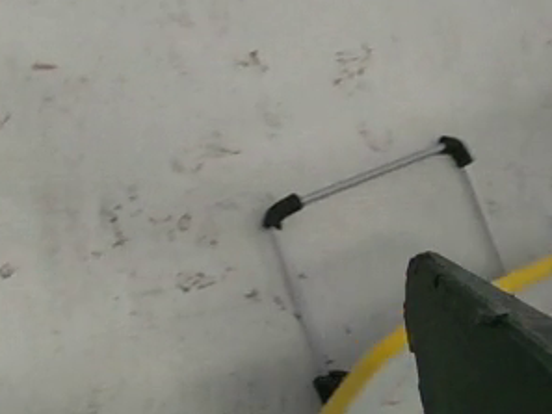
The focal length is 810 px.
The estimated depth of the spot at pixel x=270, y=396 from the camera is 44.2 centimeters.
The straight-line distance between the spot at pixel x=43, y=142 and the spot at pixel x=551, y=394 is 35.2 centimeters.
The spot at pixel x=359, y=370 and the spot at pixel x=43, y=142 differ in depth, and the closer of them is the spot at pixel x=359, y=370.
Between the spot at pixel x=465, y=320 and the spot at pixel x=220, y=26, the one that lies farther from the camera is the spot at pixel x=220, y=26.
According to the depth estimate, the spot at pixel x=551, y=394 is 9.3 centimeters from the camera.
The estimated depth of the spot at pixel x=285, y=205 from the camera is 45.0 centimeters.
